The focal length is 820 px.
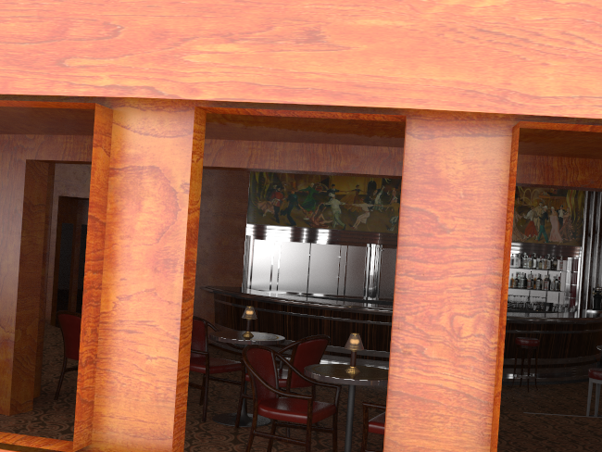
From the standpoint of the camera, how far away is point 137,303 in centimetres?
348

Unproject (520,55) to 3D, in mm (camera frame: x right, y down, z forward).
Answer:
(813, -634, 3065)

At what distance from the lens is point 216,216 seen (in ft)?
48.8

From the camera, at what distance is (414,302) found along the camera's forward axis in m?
3.29

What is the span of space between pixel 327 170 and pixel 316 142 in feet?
0.72

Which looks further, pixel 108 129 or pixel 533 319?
pixel 533 319

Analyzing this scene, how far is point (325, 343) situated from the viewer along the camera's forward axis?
6.60m

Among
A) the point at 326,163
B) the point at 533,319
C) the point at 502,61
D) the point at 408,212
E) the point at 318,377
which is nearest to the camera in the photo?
the point at 502,61

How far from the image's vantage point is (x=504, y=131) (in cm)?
327

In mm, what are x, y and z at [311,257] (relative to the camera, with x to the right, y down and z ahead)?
(200, 583, 15394)

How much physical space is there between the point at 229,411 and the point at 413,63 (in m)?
4.83

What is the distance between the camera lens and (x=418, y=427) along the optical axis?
327cm

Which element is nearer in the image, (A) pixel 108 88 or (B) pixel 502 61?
(B) pixel 502 61

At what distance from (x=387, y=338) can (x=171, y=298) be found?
9.21 metres

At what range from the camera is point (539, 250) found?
15290 millimetres

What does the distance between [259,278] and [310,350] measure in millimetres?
8932

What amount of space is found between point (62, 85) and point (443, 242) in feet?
5.46

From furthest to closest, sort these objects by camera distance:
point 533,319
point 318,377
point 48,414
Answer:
point 533,319 > point 48,414 > point 318,377

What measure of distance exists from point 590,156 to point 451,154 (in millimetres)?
2663

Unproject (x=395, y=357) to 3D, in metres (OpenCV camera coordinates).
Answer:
(0.38, 0.53, 3.29)

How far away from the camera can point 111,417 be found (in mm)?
3489

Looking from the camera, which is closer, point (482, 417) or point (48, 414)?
point (482, 417)

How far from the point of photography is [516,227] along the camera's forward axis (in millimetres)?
15318
